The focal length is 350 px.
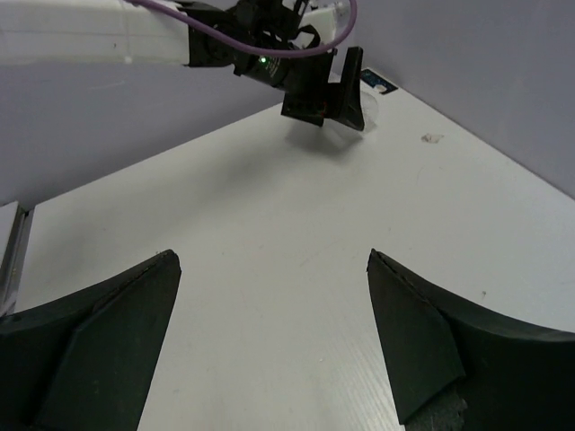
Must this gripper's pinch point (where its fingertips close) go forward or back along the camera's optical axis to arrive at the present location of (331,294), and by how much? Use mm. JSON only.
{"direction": "forward", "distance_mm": 246}

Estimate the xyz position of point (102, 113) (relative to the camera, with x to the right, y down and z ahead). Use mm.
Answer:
(-331, -192, 624)

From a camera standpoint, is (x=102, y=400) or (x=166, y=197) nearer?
(x=102, y=400)

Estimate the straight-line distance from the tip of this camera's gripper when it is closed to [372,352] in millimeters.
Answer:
241

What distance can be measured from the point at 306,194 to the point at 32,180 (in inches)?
20.66

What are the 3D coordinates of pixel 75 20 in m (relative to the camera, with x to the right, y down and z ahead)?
(-0.185, -0.175, 0.304)

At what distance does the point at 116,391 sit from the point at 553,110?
18.95 inches

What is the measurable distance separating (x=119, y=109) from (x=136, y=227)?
0.789ft

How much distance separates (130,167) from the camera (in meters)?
0.66

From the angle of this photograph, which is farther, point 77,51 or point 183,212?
point 183,212

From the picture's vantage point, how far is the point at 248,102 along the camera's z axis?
0.72 meters

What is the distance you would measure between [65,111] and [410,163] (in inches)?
22.72

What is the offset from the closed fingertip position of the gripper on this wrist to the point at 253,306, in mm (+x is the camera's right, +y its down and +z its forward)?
(-33, 82, 256)

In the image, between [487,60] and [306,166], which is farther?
[306,166]

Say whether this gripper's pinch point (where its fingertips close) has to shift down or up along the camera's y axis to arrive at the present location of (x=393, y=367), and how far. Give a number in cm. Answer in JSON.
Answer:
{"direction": "down", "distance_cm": 3.2}

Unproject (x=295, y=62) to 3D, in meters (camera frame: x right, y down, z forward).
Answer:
(0.009, -0.199, 0.441)

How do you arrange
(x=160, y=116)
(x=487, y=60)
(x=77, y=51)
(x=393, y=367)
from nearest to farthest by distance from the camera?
(x=393, y=367)
(x=77, y=51)
(x=487, y=60)
(x=160, y=116)

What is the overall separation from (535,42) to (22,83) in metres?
0.71

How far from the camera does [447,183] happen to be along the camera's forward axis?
467mm

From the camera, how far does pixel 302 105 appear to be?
0.51 m

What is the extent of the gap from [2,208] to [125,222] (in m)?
0.29

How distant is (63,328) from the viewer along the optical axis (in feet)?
0.24

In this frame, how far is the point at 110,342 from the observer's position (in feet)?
0.30

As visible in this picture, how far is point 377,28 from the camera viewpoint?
63.6cm

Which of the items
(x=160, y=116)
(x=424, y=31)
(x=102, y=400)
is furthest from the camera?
(x=160, y=116)

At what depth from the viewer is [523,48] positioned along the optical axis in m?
0.39

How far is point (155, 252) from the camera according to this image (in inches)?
19.55
